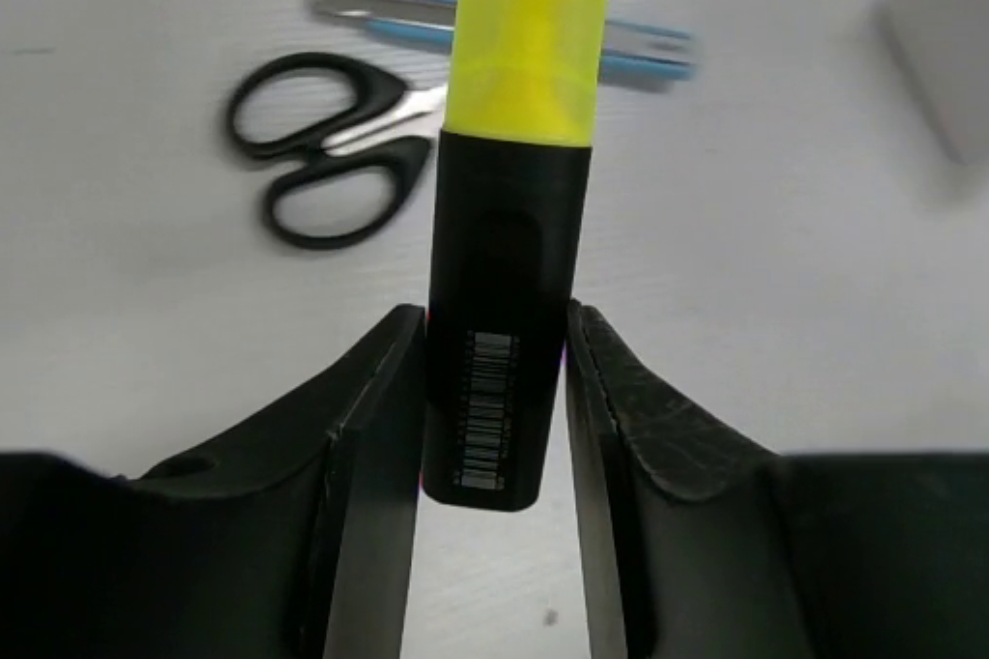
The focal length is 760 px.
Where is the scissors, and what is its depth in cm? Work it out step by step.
Pixel: (385, 134)
Opposite edges: (224, 122), (418, 180)
Apparent size = √((418 − 224)² + (180 − 122)²) = 202 px
True size ≈ 6.4 cm
Distance from the camera = focal length × true size ÷ apparent size = 760 × 6.4 ÷ 202 = 24.1 cm
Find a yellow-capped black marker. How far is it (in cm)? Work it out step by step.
Pixel: (530, 18)
Opposite edges: (436, 220), (578, 237)
Apparent size = √((578 − 436)² + (237 − 220)²) = 143 px
True size ≈ 2.6 cm
Distance from the camera = focal length × true size ÷ apparent size = 760 × 2.6 ÷ 143 = 13.8 cm
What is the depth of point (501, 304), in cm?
13.4
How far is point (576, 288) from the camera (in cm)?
28.2
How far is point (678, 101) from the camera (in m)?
0.301
